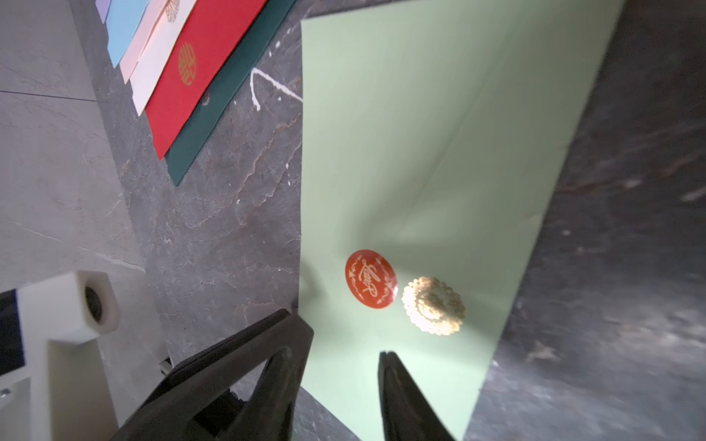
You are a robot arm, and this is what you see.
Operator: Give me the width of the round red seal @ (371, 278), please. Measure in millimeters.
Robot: Around 30 mm across.
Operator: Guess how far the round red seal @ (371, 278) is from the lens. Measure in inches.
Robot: It's 5 in away.
